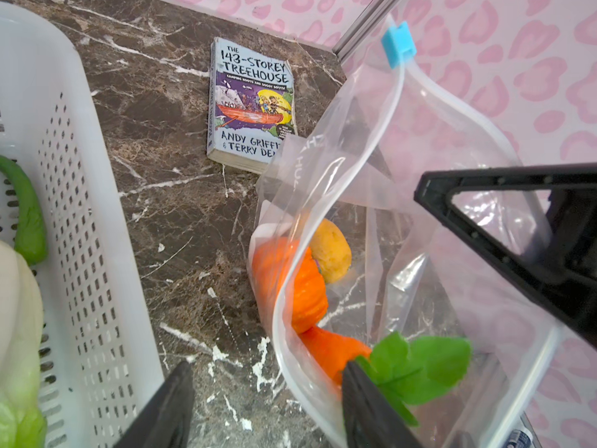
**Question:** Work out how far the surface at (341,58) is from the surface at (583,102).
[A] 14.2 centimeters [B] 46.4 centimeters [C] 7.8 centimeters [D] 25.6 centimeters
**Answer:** B

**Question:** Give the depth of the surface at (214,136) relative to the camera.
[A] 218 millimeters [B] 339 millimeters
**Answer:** B

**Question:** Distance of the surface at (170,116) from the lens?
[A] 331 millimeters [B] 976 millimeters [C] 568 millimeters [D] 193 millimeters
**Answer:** A

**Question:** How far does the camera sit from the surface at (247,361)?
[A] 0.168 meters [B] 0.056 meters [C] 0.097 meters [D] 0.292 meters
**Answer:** D

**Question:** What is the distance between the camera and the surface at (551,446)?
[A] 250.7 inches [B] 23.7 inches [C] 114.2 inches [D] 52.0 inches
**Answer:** B

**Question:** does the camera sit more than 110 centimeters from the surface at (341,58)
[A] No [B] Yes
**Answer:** A

